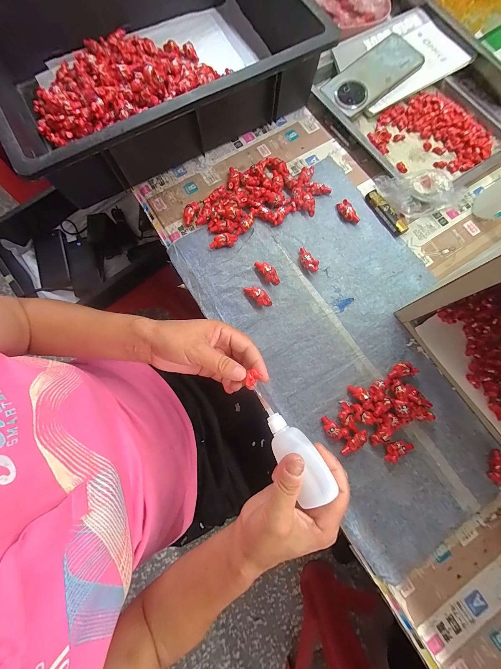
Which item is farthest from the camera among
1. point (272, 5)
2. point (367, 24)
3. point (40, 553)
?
point (272, 5)

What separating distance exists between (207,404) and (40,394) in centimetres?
25.6

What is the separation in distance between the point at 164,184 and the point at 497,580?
2.175ft

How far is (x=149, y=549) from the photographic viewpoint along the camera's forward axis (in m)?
0.331

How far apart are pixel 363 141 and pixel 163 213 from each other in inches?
12.83

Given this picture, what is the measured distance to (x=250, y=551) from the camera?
0.217 m

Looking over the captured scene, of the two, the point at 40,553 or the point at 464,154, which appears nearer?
the point at 40,553

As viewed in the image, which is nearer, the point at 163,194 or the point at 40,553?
the point at 40,553

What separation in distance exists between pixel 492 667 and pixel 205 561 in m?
0.322

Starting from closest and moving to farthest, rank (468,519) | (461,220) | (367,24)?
1. (468,519)
2. (461,220)
3. (367,24)

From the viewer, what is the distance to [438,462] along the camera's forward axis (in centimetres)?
30.2

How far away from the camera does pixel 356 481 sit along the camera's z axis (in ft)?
0.977

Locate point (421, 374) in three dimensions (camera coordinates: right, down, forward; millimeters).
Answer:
(225, 53, 324)

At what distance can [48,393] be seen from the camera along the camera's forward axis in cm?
20.0

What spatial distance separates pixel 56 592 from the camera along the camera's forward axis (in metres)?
0.167

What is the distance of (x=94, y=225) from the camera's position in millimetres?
608

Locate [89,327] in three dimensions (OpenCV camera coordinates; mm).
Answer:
(-190, -8, 291)

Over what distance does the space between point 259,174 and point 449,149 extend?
31.0 cm

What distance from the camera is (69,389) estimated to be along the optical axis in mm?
222

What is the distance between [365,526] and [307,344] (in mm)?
222

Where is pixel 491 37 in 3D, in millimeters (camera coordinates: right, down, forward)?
(421, -518, 432)

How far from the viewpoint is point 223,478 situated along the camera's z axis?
1.304 ft

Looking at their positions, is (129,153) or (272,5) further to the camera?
(272,5)
